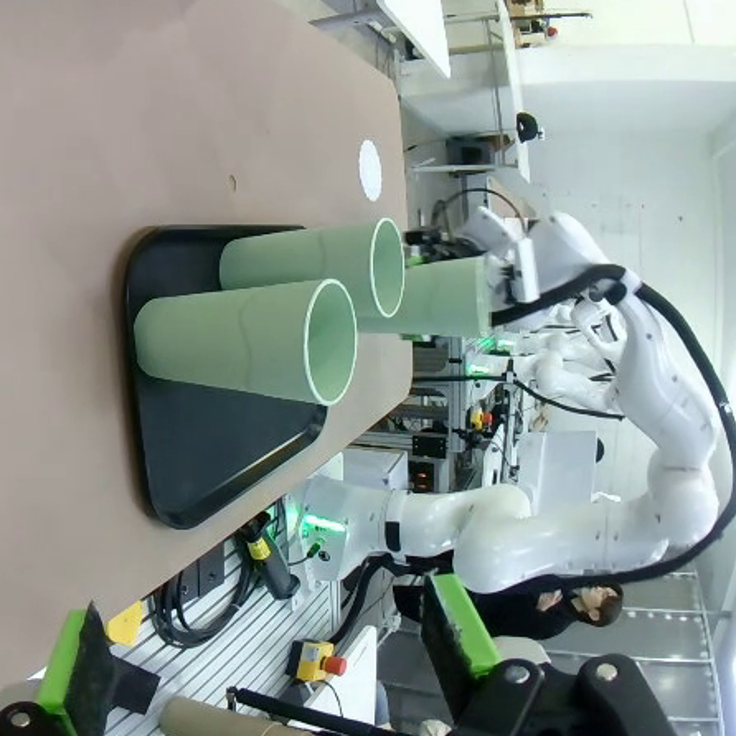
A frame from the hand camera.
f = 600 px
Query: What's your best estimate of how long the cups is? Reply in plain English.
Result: Roughly 6.7 inches at its longest.
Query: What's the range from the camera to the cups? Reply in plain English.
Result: The depth is 15.7 inches.
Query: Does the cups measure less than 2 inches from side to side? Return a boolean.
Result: false
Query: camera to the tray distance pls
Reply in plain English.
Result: Estimated at 21.1 inches.
